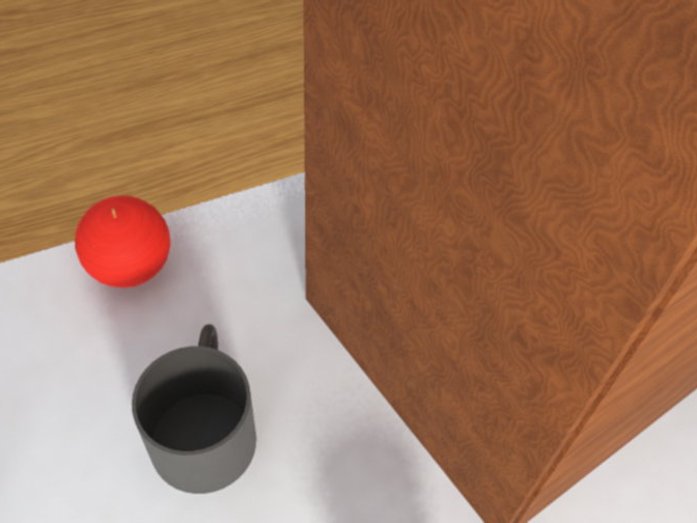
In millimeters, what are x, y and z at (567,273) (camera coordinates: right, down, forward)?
(107, 6, 429)

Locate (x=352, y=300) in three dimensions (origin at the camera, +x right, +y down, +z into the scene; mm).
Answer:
(3, 31, 709)

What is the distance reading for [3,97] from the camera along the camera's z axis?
6.918 ft

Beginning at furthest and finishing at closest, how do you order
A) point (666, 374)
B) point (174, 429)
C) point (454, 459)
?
point (174, 429) → point (454, 459) → point (666, 374)

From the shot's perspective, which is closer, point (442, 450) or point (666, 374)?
point (666, 374)

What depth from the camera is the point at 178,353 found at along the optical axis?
0.69m

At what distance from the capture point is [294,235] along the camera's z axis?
2.797 feet

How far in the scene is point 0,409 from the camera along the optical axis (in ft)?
2.44

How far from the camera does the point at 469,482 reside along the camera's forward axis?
0.69m

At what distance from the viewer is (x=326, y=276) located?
2.406 feet

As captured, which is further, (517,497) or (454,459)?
(454,459)

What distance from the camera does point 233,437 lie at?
650 mm

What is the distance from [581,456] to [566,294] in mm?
211

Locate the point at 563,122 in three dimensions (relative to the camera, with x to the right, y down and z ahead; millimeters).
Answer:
(92, -59, 375)

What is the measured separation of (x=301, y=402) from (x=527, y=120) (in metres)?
0.42

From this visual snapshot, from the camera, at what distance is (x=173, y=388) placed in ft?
2.38

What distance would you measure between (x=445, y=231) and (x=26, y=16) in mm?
2050

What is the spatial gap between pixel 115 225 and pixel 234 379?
17.5 centimetres

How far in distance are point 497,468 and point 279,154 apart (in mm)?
1496

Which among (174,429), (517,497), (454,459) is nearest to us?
(517,497)

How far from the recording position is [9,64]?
7.107 feet

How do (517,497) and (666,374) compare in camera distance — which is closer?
(666,374)

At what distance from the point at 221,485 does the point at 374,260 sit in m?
0.23
